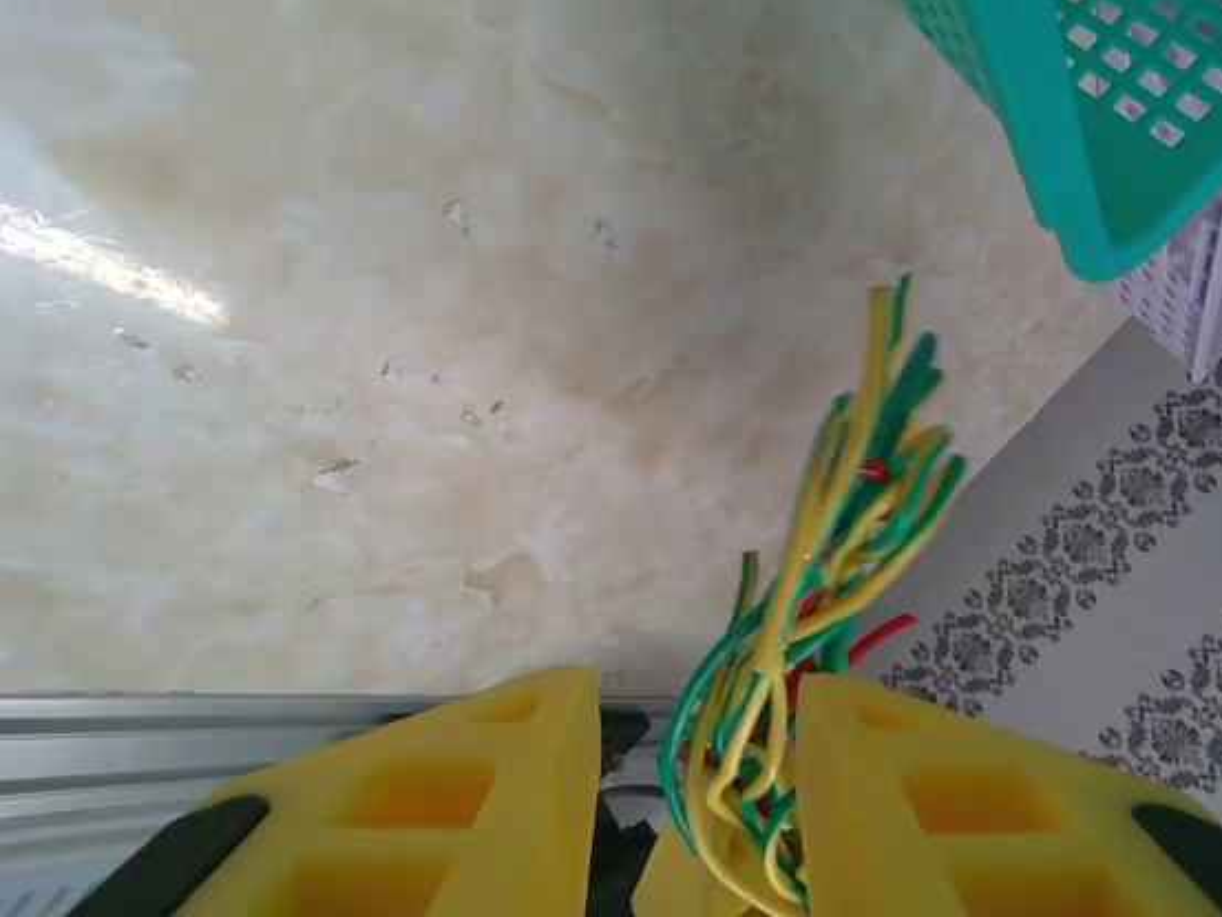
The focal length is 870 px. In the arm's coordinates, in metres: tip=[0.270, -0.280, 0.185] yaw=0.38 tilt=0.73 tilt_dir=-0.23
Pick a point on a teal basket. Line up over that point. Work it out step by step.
Teal basket: pixel (1141, 12)
Where the gripper would land: (234, 70)
Error right in the picture: about 0.248 m
Error up in the picture: about -0.030 m (as if seen from straight overhead; perspective puts the point's pixel above the landing spot)
Picture right, in the arm's axes = (cos(yaw), sin(yaw)) = (cos(0.38), sin(0.38)) = (0.929, 0.371)
Picture up, in the arm's axes = (-sin(yaw), cos(yaw)) = (-0.371, 0.929)
Move = error right * picture right + error up * picture up = 0.248 * (0.929, 0.371) + (-0.030) * (-0.371, 0.929) = (0.242, 0.064) m
Target = tip + move = (0.270, -0.280) + (0.242, 0.064) = (0.512, -0.216) m
Length of the move = sqrt(0.242^2 + 0.064^2) = 0.250 m
Already lined up (within 0.02 m)? 0.250 >= 0.02, so no
